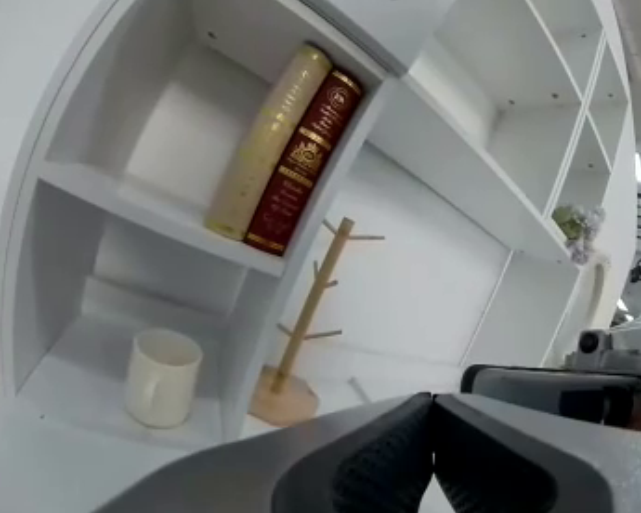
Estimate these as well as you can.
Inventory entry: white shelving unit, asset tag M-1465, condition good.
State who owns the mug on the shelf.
The photo can't show who owns the mug, so I can't tell.
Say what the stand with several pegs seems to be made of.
The stand with pegs seems to be made of light-coloured wood.
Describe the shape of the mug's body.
Roughly cylindrical
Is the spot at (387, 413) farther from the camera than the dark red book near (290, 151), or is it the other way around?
The dark red book near (290, 151)
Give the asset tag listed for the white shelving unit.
M-1465
